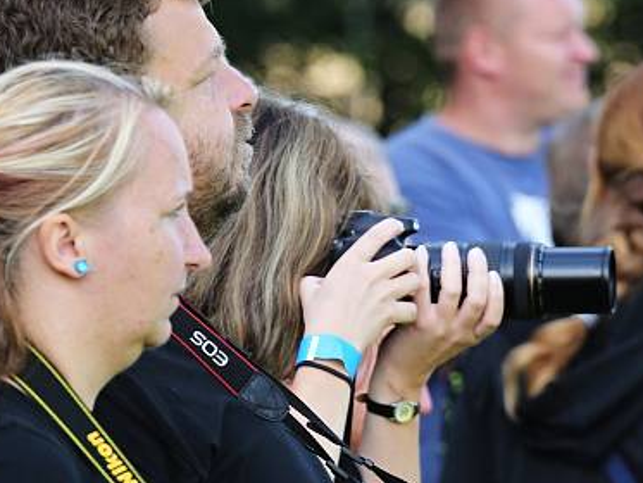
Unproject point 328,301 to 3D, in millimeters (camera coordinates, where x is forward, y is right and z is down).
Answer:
(6481, 10, 84)

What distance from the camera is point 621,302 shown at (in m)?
8.41

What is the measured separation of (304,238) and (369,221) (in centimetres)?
10

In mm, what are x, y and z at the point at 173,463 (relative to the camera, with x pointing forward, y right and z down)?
(5843, -188, 281)

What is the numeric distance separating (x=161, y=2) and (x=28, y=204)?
36.6 inches

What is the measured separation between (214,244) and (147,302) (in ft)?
3.90

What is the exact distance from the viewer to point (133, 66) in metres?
6.26

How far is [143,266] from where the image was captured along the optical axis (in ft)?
18.0

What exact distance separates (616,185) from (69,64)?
2.96m

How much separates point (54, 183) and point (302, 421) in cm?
93

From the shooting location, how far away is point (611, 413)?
26.8 ft

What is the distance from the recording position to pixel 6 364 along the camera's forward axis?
5.53m

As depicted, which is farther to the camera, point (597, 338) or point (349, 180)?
point (597, 338)

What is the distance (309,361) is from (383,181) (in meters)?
1.48

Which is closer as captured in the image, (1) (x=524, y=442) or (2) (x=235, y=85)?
(2) (x=235, y=85)

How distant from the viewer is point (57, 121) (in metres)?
5.52

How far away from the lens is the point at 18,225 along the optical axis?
5480 millimetres

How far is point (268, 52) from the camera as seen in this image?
1260 inches

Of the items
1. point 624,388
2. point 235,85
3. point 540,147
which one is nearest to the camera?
point 235,85

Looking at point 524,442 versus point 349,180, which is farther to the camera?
point 524,442

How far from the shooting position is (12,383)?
18.1 feet

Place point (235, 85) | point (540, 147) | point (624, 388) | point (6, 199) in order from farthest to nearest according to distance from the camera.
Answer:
point (540, 147) → point (624, 388) → point (235, 85) → point (6, 199)

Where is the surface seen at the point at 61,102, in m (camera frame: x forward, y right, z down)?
(5.55, -0.31, -0.17)
